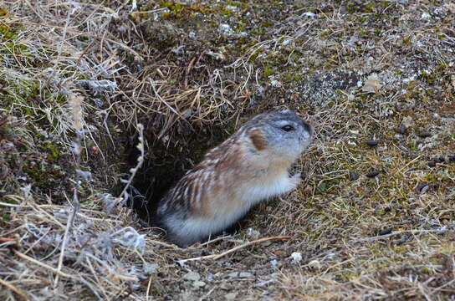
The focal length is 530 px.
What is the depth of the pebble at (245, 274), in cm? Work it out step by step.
Edge pixels: (238, 275), (252, 275)
Real size ≈ 12.6 cm
Apparent size = 252 - 238 = 14 px
Depth = focal length · real size / apparent size = 530 · 12.6 / 14 = 477.0 cm
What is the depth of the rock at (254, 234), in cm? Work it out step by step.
Edge pixels: (246, 230), (259, 237)
Real size ≈ 15.3 cm
Apparent size = √((259 - 246)² + (237 - 230)²) = 15 px
Depth = focal length · real size / apparent size = 530 · 15.3 / 15 = 540.6 cm
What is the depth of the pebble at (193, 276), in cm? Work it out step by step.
Edge pixels: (183, 275), (200, 277)
Real size ≈ 14.9 cm
Apparent size = √((200 - 183)² + (277 - 275)²) = 17 px
Depth = focal length · real size / apparent size = 530 · 14.9 / 17 = 464.5 cm
